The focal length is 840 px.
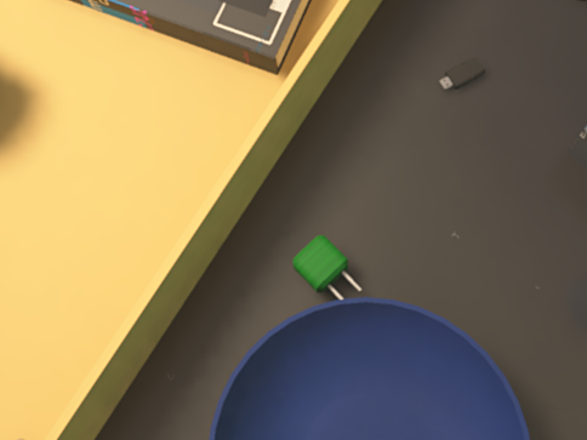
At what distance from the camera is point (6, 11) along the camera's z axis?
620 millimetres

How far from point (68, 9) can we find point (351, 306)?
30.9cm

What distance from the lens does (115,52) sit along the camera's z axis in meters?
0.61

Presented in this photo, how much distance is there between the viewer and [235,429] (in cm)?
51.5

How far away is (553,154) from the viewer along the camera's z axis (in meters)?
0.57

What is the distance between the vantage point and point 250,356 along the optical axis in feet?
1.67

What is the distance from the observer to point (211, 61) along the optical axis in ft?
1.97

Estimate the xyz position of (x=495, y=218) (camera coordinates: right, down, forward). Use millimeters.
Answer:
(135, -1, 564)

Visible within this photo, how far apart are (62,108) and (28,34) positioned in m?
0.07

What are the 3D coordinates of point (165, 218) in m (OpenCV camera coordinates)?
(-0.088, -0.001, 0.574)

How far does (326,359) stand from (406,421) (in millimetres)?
62

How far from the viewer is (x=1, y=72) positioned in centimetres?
60.8

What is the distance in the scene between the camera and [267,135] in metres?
0.53

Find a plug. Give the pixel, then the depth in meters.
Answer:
[322,264], 0.539 meters

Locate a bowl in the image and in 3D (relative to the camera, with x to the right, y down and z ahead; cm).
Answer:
(369,433), at (4.7, 13.3, 53.1)
